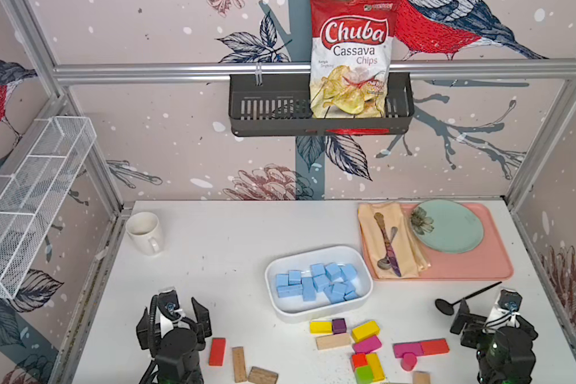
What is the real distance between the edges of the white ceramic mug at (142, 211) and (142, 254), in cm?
11.0
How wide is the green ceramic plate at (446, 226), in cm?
20.2
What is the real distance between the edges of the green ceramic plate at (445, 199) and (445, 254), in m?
0.184
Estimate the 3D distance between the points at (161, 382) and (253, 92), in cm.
63.4
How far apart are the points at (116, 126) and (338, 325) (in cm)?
75.3
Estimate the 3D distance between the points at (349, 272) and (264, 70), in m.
0.516
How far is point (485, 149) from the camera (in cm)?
114.3
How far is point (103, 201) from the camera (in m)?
1.216
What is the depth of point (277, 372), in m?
0.891
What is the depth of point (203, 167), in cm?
118.1
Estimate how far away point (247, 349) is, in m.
0.937
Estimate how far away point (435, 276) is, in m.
1.052
